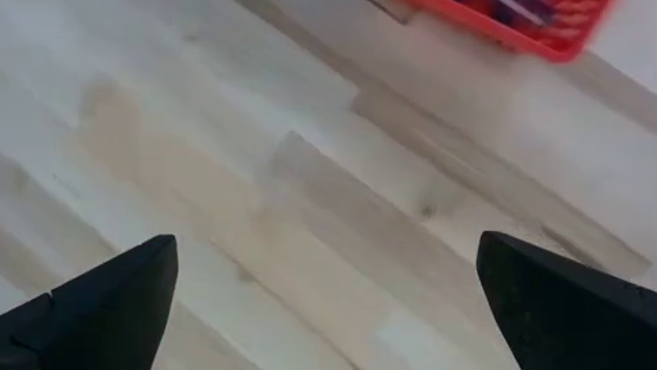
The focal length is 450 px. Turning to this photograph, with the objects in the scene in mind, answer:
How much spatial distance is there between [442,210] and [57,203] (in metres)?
0.253

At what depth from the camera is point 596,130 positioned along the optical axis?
25.8 centimetres

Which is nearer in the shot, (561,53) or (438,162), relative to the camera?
(561,53)

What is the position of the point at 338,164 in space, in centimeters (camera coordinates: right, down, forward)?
(0.5, -1.2, 27.5)

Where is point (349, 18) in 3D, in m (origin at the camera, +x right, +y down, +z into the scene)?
(0.012, -0.099, 0.270)

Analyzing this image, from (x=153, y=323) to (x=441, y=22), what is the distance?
23.4 cm

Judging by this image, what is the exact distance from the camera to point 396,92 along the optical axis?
26.9 cm

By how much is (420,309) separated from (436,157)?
9.0cm

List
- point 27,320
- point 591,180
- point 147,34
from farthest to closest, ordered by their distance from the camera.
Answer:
point 147,34
point 591,180
point 27,320

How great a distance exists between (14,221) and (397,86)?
276 millimetres

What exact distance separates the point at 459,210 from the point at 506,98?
0.225 feet

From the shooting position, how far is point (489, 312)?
10.59 inches

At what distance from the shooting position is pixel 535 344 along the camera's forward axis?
0.090m

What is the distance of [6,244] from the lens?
0.303m

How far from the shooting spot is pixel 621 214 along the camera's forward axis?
258mm

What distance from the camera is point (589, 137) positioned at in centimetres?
25.8

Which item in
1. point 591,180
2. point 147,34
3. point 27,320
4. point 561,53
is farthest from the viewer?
point 147,34

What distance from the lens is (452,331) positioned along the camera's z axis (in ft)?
0.892

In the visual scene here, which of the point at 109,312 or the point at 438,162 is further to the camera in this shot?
the point at 438,162

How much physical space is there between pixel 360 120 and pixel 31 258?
0.806 feet

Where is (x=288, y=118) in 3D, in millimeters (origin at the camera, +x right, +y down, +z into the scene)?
(-25, -40, 277)

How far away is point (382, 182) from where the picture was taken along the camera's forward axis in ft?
0.893

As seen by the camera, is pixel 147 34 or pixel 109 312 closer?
pixel 109 312
